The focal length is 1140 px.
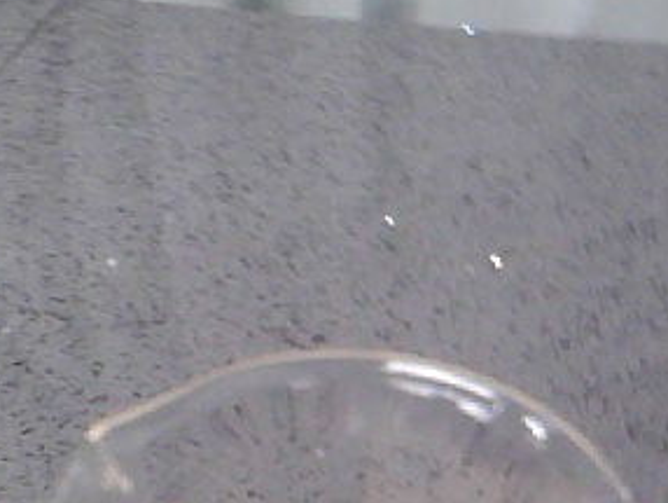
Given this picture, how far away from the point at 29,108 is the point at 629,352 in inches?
10.02

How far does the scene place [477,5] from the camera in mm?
524

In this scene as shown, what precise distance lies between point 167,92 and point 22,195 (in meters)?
0.085

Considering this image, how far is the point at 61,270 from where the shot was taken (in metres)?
0.375

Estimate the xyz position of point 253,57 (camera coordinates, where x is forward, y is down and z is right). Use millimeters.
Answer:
(492, -82, -34)

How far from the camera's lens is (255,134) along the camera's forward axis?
1.449ft

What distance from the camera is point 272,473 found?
0.372 ft

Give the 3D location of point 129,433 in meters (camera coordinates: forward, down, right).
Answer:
(0.105, 0.017, -0.019)

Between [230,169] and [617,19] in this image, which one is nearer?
[230,169]

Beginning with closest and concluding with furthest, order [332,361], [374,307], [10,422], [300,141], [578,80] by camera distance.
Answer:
[332,361] < [10,422] < [374,307] < [300,141] < [578,80]

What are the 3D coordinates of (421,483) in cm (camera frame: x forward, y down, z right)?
(11.5, 2.4, 0.9)

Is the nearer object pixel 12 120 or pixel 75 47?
pixel 12 120

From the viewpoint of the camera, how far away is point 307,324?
0.351 meters

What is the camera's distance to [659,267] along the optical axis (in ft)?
1.218

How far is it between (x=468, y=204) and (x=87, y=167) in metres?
0.141

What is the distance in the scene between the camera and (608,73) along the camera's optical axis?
1.556ft

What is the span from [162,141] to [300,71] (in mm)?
75

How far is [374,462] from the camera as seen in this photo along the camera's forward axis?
11.4 centimetres

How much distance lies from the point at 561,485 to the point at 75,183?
0.334 metres

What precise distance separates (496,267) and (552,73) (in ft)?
0.446

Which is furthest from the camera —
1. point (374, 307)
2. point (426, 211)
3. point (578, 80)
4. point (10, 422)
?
point (578, 80)

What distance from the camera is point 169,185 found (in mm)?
414

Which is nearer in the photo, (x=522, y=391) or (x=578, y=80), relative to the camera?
(x=522, y=391)
